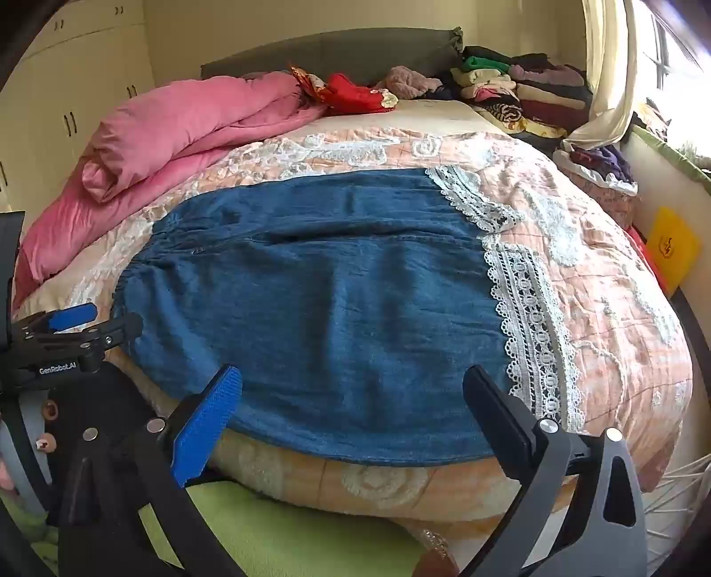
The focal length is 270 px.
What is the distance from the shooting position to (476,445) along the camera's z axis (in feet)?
0.485

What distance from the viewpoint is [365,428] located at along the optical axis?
0.170 meters

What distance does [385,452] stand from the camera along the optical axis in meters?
0.158

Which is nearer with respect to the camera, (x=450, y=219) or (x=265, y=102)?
(x=450, y=219)

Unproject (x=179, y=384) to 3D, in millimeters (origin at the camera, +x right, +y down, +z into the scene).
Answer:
(-149, 79, 192)

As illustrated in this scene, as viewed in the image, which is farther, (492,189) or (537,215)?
(492,189)

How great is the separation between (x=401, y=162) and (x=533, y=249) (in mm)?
300

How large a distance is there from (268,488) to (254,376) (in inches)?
4.30

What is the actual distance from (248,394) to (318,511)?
14.6 centimetres

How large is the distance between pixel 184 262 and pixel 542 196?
0.516m

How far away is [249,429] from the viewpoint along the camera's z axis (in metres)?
0.171

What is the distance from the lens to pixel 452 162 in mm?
459

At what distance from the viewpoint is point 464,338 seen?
195 mm

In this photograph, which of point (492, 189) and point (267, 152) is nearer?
point (492, 189)

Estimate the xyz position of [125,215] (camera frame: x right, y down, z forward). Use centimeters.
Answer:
(-58.5, -20.0, 50.1)

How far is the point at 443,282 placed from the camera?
23.5 centimetres

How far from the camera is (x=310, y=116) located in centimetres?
91.3
